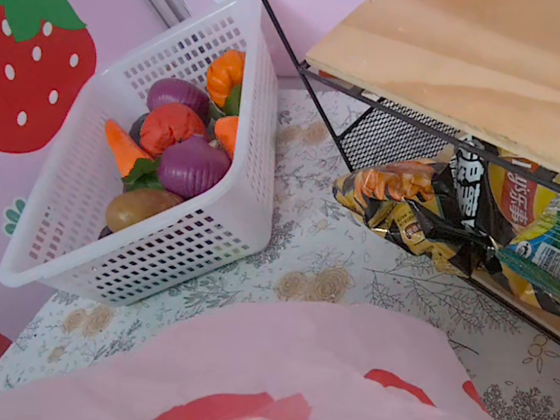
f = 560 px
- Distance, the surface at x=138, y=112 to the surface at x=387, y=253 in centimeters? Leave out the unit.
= 45.1
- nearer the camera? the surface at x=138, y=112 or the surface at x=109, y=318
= surface at x=109, y=318
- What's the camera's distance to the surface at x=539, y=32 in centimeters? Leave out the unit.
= 28.6
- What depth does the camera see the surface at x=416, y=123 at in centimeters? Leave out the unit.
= 31.0
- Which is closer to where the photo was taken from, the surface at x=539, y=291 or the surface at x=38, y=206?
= surface at x=539, y=291
